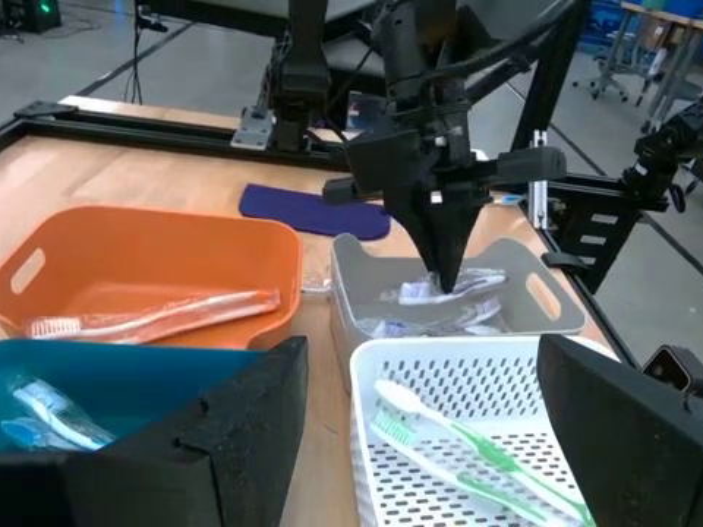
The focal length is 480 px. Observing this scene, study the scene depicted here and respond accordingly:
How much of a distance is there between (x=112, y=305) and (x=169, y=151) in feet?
1.141

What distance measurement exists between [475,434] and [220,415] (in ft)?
0.874

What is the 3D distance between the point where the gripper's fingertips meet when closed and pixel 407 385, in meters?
0.220

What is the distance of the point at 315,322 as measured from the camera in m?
0.443

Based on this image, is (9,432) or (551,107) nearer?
(9,432)

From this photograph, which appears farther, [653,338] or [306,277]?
[653,338]

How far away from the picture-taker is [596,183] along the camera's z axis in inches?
30.73

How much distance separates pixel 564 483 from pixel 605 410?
0.930ft

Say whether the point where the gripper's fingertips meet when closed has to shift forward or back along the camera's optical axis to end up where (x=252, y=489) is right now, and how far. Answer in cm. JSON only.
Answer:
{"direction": "back", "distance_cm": 3.5}

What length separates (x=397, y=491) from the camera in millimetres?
297

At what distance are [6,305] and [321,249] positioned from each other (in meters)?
0.297

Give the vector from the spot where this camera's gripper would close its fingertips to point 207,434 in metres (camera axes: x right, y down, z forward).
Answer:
(-0.035, 0.003, -0.044)

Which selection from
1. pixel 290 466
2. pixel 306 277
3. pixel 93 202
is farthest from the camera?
pixel 93 202

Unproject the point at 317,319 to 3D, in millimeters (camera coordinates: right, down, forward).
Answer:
(-31, 53, 447)

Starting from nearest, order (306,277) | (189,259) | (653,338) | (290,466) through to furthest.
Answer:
(290,466) → (189,259) → (306,277) → (653,338)

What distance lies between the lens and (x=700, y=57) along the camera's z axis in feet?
11.595

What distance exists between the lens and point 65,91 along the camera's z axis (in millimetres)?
3085

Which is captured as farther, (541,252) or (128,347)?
(541,252)

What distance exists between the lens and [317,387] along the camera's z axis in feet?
1.248

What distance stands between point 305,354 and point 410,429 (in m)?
0.228

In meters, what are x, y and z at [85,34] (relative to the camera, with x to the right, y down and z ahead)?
(-2.308, -1.998, 4.253)

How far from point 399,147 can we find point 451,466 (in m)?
0.205

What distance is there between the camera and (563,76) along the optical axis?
0.651m

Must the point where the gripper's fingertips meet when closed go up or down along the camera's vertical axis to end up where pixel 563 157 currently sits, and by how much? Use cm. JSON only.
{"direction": "up", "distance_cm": 8.6}

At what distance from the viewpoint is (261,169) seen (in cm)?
69.1

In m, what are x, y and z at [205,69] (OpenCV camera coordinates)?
(-1.082, -1.450, 3.611)

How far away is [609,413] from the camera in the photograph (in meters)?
0.076
